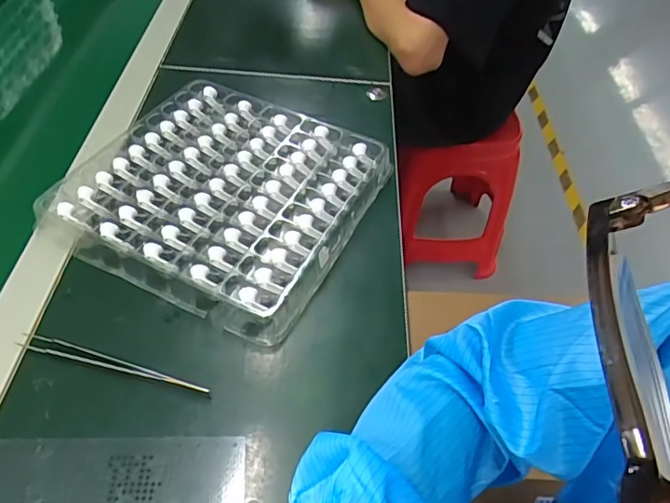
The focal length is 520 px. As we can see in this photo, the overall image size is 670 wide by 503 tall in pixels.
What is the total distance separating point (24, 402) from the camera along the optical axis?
0.381 metres

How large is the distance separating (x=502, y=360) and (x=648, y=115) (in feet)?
6.621

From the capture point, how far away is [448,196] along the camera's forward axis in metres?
1.549

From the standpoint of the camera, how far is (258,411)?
0.383m

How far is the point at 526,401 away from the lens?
0.329 meters

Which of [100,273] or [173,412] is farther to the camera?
[100,273]

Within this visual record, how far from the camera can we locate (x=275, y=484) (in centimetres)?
35.4

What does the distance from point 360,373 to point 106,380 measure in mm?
190

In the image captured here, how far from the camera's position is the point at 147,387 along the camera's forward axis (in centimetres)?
38.7

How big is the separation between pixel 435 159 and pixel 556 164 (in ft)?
3.190

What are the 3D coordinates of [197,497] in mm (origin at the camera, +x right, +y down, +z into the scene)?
(-90, 162, 345)

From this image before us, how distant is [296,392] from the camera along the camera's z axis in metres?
0.394

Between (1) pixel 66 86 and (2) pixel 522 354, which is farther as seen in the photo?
(1) pixel 66 86

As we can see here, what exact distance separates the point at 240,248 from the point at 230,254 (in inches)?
0.42

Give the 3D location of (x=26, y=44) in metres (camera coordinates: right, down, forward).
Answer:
(-0.505, -0.339, 0.859)

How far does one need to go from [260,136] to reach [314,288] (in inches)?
7.37

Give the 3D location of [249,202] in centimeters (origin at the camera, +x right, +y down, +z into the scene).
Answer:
(-8.0, -4.6, 49.5)

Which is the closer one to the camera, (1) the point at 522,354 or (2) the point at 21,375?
(1) the point at 522,354

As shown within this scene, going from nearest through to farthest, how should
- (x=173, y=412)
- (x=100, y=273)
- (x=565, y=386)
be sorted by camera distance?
1. (x=565, y=386)
2. (x=173, y=412)
3. (x=100, y=273)

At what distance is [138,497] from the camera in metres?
0.343

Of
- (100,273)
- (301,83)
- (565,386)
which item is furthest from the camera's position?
(301,83)

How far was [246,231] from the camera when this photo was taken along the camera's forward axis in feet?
1.558

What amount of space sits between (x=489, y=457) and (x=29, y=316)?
1.216 ft
